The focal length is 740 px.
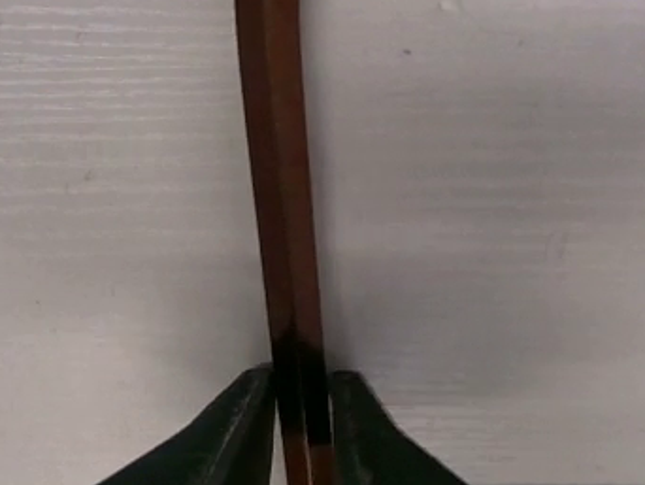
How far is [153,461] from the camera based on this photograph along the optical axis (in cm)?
9.3

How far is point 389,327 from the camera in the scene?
0.470ft

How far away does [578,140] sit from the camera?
132mm

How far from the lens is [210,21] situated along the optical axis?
12.0 centimetres

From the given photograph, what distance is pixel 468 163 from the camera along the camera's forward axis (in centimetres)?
13.2

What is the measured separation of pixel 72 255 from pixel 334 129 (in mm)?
52

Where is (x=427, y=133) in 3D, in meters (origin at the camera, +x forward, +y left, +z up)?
(0.130, -0.018, 0.019)

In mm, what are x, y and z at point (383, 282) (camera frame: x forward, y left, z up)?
(140, -12, -8)

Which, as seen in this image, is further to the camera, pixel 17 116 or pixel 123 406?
pixel 123 406

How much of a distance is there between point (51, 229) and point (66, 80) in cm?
2.6

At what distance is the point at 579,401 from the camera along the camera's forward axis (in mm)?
154

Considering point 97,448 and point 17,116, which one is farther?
point 97,448

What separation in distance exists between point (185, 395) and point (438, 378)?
5.1 cm

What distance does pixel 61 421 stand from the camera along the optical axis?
145 millimetres

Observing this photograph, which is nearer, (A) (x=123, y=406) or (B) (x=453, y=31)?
(B) (x=453, y=31)

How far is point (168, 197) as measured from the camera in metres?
0.130

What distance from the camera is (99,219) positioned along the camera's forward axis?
13.1 centimetres

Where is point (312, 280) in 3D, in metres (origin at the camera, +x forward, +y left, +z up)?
(0.136, 0.002, -0.007)

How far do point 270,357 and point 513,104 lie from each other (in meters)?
0.065

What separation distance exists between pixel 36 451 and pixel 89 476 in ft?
0.039
